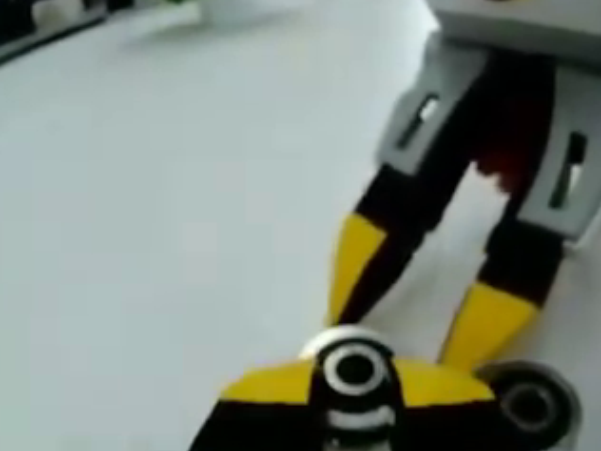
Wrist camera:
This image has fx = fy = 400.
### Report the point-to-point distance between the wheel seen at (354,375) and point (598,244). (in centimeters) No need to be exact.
Straight-line distance, the wheel seen at (354,375) to point (598,244): 16 cm.

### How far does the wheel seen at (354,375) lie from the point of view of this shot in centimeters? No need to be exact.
The range from the camera to the wheel seen at (354,375) is 13 cm.

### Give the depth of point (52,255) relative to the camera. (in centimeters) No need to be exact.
Point (52,255) appears at a camera distance of 21 cm.

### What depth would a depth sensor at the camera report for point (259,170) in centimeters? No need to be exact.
In camera coordinates, point (259,170) has a depth of 27 cm.

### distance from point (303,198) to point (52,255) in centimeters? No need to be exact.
Measured point to point, point (303,198) and point (52,255) are 16 cm apart.

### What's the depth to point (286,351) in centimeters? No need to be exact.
From the lens, point (286,351) is about 16 cm away.

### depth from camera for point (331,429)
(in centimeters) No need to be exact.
In camera coordinates, point (331,429) has a depth of 12 cm.

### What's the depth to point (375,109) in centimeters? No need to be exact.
Point (375,109) lies at roughly 34 cm from the camera.

